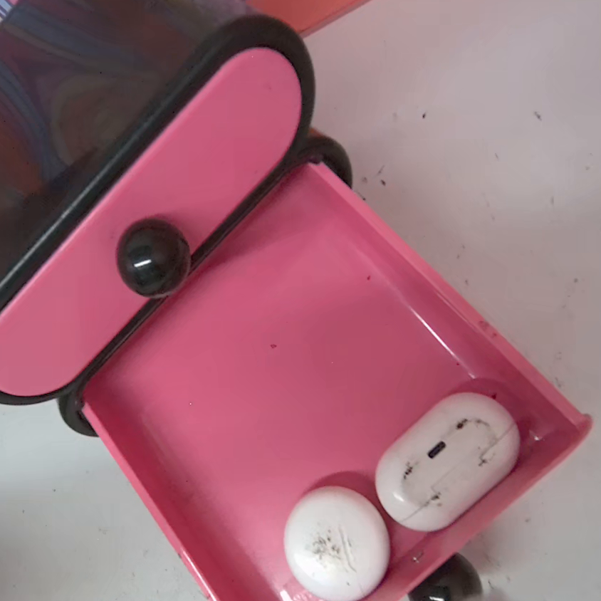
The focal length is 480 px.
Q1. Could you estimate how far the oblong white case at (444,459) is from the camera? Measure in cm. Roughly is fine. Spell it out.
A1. Twenty-one centimetres.

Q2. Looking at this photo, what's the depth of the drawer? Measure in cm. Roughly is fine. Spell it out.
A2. Twenty-seven centimetres.

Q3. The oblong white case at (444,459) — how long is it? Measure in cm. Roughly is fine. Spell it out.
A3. Seven centimetres.

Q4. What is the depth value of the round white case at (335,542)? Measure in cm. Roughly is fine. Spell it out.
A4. Twenty-two centimetres.

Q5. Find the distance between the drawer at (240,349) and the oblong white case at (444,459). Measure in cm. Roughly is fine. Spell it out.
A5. Twelve centimetres.

